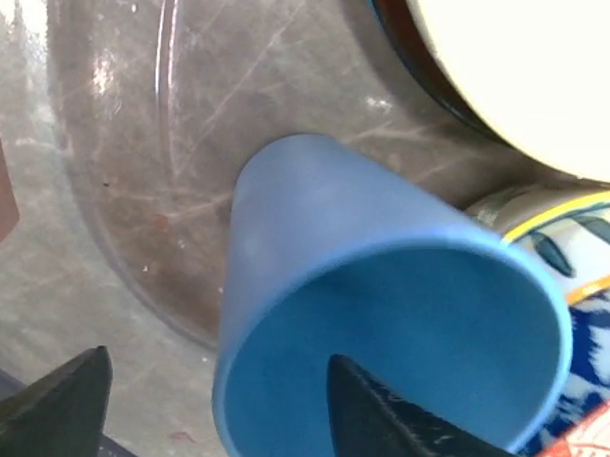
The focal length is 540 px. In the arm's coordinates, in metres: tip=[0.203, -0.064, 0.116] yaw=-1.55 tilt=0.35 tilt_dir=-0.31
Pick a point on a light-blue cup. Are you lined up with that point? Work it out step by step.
Light-blue cup: pixel (310, 251)
Where the gripper would land: (217, 360)
Error right in the picture ≈ 0.019 m
Error up in the picture ≈ 0.041 m
Picture right, in the arm's axes = (cos(yaw), sin(yaw)) = (cos(-1.55), sin(-1.55)) = (0.021, -1.000)
Picture up, in the arm's axes = (-sin(yaw), cos(yaw)) = (1.000, 0.021)
Move = error right × picture right + error up × picture up = 0.019 × (0.021, -1.000) + 0.041 × (1.000, 0.021) = (0.041, -0.018) m
Goal = tip + move = (0.203, -0.064) + (0.041, -0.018) = (0.244, -0.082) m
Distance to move = √(0.041² + (-0.018)²) = 0.045 m
Lined up (within 0.02 m)? 0.045 ≥ 0.02, so no
